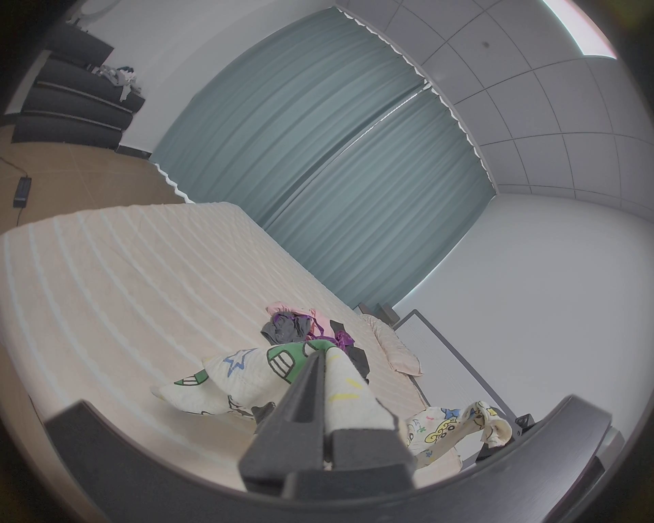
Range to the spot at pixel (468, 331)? 116.9 cm
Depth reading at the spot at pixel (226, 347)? 36.0 cm
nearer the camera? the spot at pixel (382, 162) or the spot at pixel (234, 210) The spot at pixel (234, 210)
